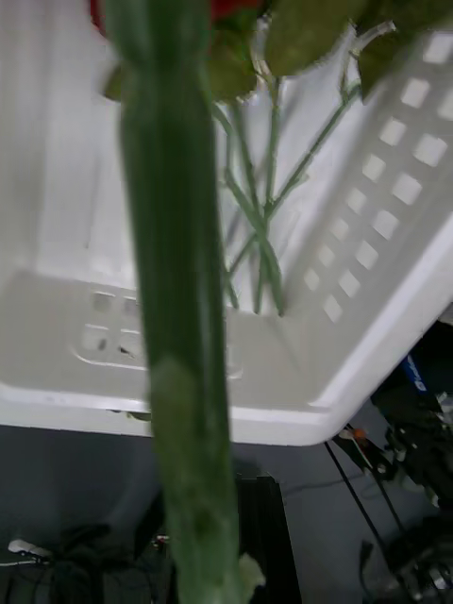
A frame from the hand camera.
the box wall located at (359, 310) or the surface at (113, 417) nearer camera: box wall located at (359, 310)
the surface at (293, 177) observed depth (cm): 28
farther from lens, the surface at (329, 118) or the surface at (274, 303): surface at (274, 303)
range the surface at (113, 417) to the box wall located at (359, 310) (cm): 31
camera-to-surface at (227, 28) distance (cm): 18
